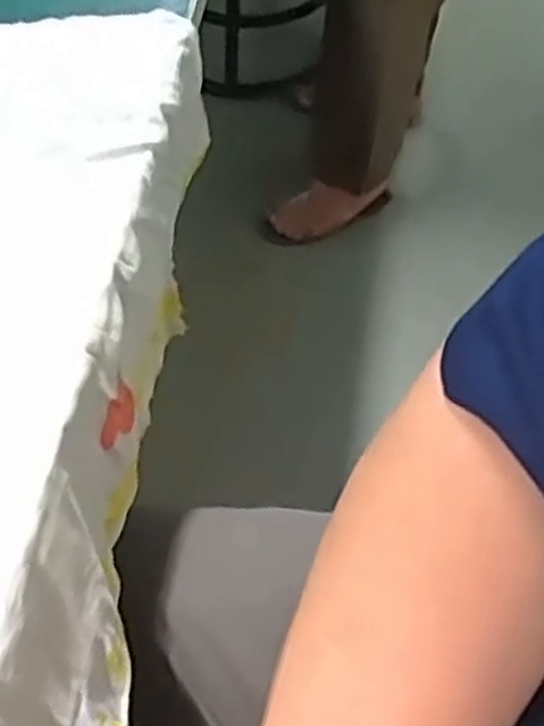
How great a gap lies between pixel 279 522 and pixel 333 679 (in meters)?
0.27

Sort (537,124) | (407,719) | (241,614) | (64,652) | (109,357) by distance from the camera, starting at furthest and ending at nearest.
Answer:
1. (537,124)
2. (241,614)
3. (109,357)
4. (64,652)
5. (407,719)

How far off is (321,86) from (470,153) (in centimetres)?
32.0

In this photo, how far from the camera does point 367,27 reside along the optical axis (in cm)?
141.5

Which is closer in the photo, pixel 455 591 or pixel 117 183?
pixel 455 591

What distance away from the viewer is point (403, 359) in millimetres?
1584

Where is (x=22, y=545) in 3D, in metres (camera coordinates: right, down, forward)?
(-0.098, 0.072, 0.338)

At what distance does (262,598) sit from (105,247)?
0.21 m

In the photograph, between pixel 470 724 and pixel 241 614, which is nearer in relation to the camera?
pixel 470 724

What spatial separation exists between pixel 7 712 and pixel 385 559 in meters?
0.16

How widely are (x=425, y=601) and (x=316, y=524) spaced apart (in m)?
0.27

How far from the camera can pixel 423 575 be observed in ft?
0.89

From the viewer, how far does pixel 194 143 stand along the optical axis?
0.57 m

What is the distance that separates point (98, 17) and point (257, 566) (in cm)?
32.8

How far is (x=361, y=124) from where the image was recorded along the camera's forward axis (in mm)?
1562

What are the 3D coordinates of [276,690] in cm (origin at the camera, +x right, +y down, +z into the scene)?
(0.1, 10.2, 27.5)

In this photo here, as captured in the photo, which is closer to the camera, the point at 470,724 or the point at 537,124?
the point at 470,724

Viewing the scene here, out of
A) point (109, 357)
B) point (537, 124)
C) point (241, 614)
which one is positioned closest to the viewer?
point (109, 357)

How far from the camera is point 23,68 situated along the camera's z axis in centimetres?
50.0

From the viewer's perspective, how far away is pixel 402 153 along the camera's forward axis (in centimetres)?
163.2

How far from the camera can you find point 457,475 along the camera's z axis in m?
0.28

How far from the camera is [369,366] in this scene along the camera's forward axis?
1.59 m

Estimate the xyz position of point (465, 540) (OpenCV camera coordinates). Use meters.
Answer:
(0.057, 0.054, 0.273)
